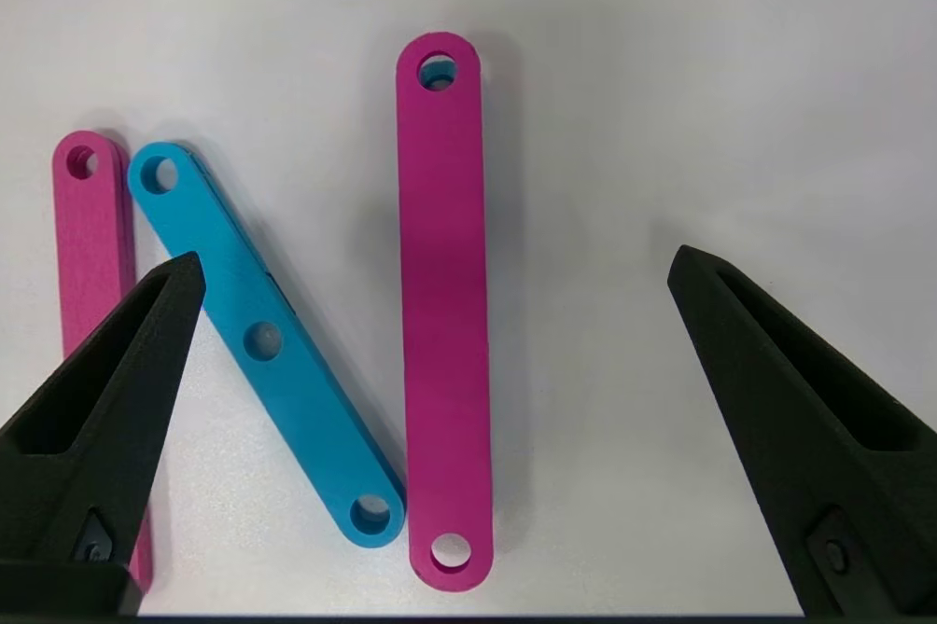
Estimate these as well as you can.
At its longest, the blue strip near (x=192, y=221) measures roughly 12 centimeters.
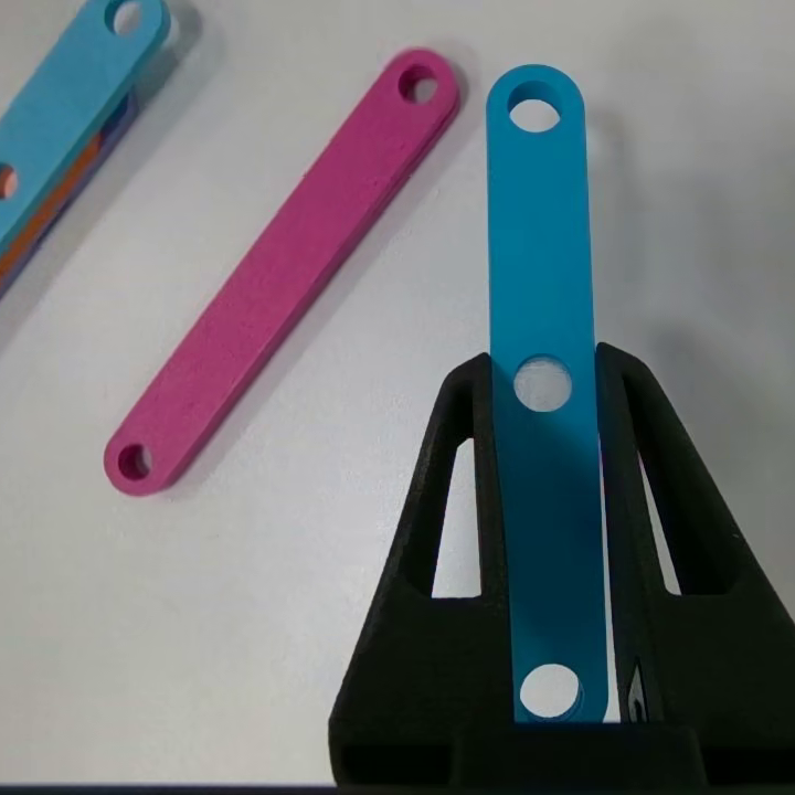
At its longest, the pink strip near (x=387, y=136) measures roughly 13 centimeters.
